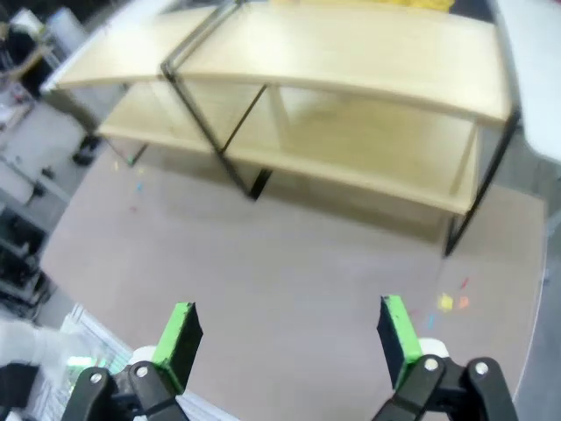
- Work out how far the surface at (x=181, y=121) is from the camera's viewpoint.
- 61.0 centimetres
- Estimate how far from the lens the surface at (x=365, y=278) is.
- 53.0 centimetres
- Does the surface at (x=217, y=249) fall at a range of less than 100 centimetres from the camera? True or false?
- true
